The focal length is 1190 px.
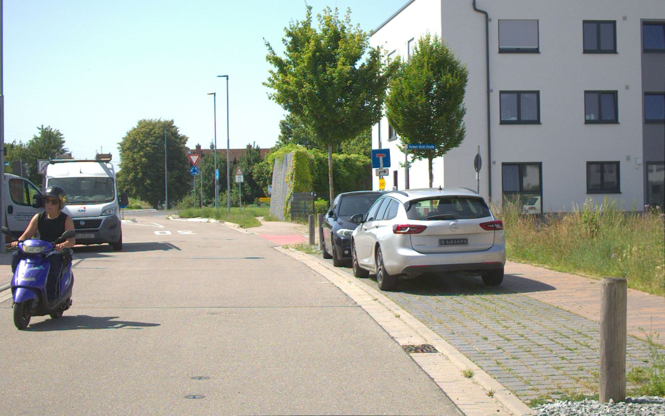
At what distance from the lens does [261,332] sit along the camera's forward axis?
512 inches

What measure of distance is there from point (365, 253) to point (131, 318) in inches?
264

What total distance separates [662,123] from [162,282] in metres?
32.9

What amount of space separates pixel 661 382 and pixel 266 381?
10.2ft

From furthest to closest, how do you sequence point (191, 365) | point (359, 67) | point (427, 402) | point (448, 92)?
point (448, 92), point (359, 67), point (191, 365), point (427, 402)

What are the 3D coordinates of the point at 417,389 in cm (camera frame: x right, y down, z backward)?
(68, 145, -929)

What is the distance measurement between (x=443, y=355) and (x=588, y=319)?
297 cm

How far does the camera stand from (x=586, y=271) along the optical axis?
19673mm

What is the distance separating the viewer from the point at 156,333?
12.8 m

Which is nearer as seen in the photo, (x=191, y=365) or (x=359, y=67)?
(x=191, y=365)

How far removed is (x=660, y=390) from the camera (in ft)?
27.9

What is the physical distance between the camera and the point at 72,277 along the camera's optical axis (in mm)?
13970

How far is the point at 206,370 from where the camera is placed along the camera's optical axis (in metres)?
10.3

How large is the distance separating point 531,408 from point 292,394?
5.95ft

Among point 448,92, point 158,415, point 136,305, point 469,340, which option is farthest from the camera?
point 448,92

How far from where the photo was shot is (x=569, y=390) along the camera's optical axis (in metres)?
8.99

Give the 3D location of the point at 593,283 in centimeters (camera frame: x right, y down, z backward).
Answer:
(394, 118, -1778)

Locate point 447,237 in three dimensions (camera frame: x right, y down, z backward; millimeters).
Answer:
(1650, 465, -16665)

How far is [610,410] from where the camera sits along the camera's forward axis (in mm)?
7935

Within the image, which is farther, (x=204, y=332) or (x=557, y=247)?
(x=557, y=247)

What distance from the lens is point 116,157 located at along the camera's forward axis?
32360 mm

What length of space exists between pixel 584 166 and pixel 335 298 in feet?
107

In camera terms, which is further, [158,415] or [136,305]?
[136,305]
